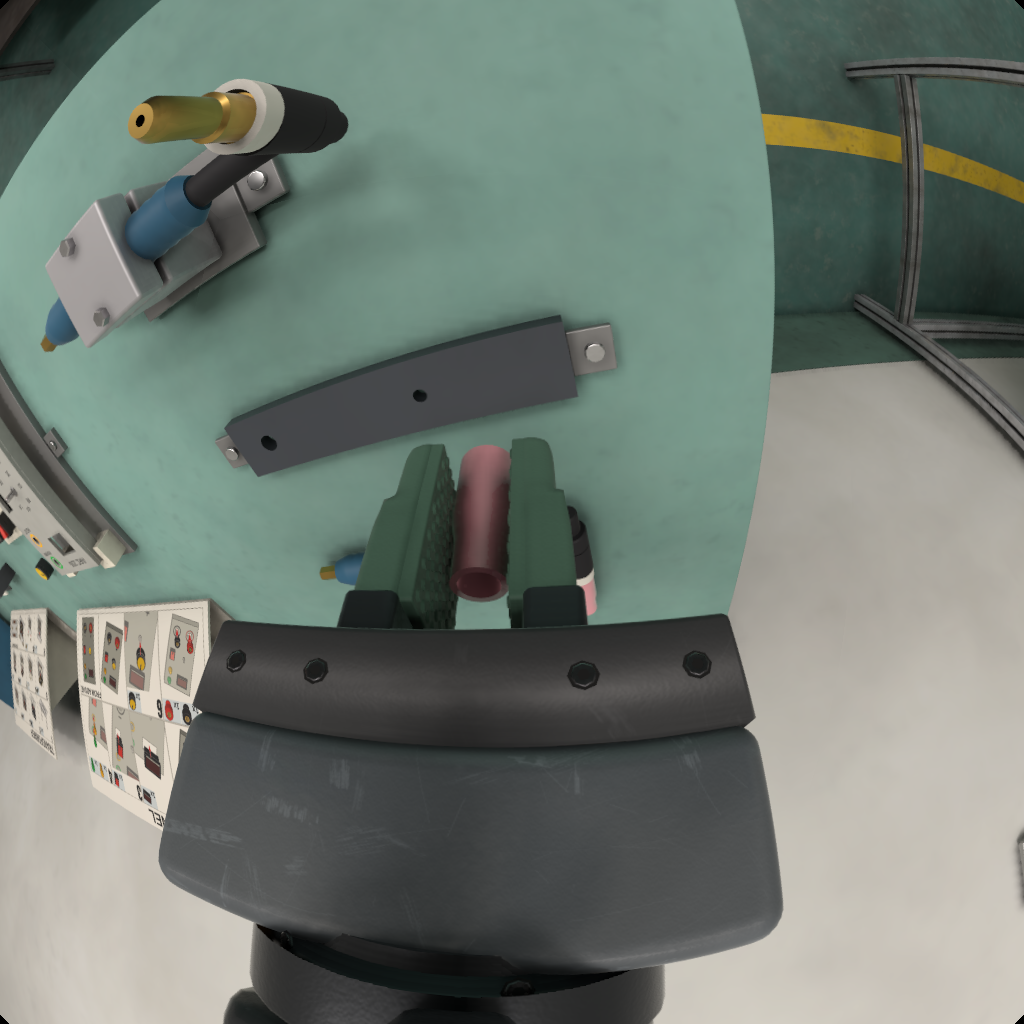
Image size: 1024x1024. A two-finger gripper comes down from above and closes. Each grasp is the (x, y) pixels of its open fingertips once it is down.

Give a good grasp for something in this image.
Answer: [[354, 348], [402, 446]]

